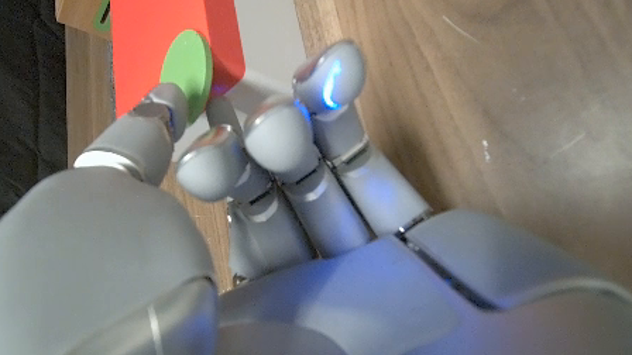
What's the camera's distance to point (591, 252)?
~0.130 m
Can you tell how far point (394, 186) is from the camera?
~0.096 m
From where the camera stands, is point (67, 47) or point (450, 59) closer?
Point (450, 59)
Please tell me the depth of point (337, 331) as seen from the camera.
~0.064 m
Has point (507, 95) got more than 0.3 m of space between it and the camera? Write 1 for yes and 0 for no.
0
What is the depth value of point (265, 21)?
~0.182 m
